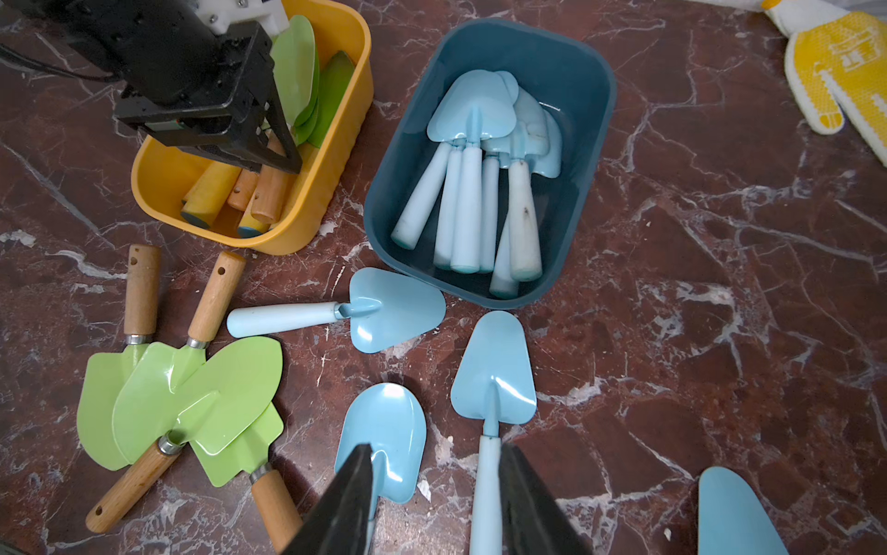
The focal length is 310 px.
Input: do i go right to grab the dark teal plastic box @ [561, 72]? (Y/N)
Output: Y
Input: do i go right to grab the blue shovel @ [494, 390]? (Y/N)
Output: Y
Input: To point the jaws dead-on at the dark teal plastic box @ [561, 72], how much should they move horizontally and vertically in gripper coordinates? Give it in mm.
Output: right by 123 mm, up by 121 mm
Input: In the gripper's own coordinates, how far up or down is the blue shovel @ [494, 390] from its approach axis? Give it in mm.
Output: down by 122 mm
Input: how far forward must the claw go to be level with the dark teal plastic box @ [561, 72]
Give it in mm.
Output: 298 mm
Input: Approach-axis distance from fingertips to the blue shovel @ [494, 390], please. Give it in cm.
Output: 14.8 cm
